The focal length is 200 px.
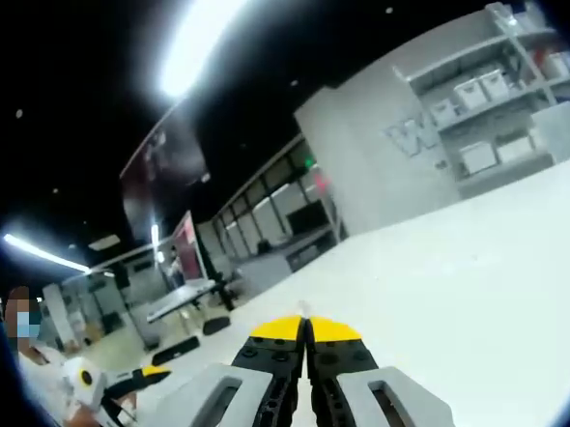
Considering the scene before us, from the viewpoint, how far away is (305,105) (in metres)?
2.809

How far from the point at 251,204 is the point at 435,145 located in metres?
4.131

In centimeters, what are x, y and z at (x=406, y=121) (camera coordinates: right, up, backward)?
(150.4, 119.7, -207.8)

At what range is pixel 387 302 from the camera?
316 millimetres

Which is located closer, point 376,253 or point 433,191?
point 376,253

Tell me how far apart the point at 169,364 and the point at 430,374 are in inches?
21.47

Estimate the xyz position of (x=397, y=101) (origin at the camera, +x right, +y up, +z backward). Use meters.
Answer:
(1.424, 1.481, -2.085)

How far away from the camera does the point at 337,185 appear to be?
2.750m

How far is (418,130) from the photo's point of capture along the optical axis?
1999mm

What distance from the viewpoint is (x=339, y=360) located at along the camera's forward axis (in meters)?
0.061

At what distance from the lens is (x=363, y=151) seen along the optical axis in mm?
2484

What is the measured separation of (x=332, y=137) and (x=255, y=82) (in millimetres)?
1294

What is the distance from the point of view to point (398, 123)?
215.7 cm

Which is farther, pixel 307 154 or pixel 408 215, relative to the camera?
pixel 307 154

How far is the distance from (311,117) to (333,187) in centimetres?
111.3

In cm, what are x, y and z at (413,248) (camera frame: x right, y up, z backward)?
(37.2, -10.0, -50.8)

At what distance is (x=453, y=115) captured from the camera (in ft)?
4.302

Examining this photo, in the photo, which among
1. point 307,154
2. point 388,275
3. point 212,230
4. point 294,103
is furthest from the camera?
point 212,230

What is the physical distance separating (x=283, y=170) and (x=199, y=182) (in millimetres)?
3726

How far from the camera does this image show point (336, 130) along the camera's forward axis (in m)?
2.587

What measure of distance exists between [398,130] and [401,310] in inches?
102.16

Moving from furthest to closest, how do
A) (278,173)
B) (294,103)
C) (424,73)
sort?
(278,173), (294,103), (424,73)

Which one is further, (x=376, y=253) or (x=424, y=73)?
(x=424, y=73)
